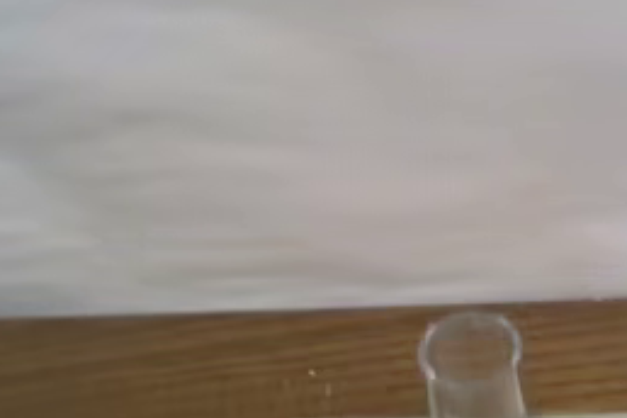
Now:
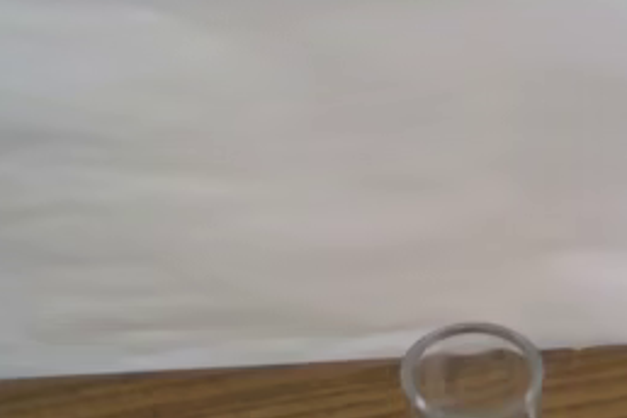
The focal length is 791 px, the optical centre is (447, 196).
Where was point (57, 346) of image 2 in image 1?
[159, 288]
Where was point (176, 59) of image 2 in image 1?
[255, 54]
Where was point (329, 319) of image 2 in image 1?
[383, 270]
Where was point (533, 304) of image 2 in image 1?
[558, 260]
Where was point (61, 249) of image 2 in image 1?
[163, 208]
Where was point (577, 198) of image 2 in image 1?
[594, 169]
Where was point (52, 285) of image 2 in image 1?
[155, 238]
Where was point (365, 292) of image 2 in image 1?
[413, 248]
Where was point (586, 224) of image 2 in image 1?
[603, 192]
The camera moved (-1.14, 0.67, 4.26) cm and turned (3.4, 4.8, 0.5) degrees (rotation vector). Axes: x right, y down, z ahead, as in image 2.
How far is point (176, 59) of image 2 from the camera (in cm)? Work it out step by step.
In image 1: (255, 54)
Lens distortion: small
Without the rotation = (255, 54) rotated by (-3.4, -4.8, -0.5) degrees = (184, 101)
Parallax in y = 101 - 59 = 42 px
Pixels from centre = 101 - 196 = -95 px
Depth = (focal length * move down - pixels from centre * move ahead) / parallax = (791 * 0.67 - (-95) * 4.26) / 42 = (529.97 - (-404.7)) / 42 = 934.67 / 42 = 22.3 cm
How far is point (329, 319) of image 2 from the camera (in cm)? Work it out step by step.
In image 1: (383, 270)
Lens distortion: small
Without the rotation = (383, 270) rotated by (-3.4, -4.8, -0.5) degrees = (316, 320)
Parallax in x = 316 - 329 = -13 px
Pixels from centre = 316 - 447 = -131 px
Depth = (focal length * move right - pixels from centre * move ahead) / parallax = (791 * (-1.14) - (-131) * 4.26) / (-13) = (-901.74 - (-558.06)) / (-13) = -343.68 / (-13) = 26.4 cm
